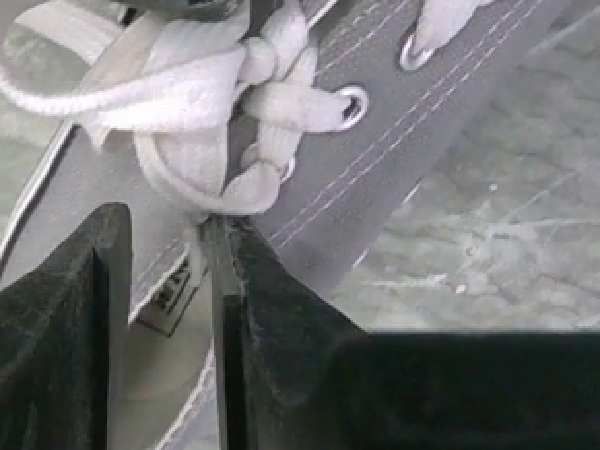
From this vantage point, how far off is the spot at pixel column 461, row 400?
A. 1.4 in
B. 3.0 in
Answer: A
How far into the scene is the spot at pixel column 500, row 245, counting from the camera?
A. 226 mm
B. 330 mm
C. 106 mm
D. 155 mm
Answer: A
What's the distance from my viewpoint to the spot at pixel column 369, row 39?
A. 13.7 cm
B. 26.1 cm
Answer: A
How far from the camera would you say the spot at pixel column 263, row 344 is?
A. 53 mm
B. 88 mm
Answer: B
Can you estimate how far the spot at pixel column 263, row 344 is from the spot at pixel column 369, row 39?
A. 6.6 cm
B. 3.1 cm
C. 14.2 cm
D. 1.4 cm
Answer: A
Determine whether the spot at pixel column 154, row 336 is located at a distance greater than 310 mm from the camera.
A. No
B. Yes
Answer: A
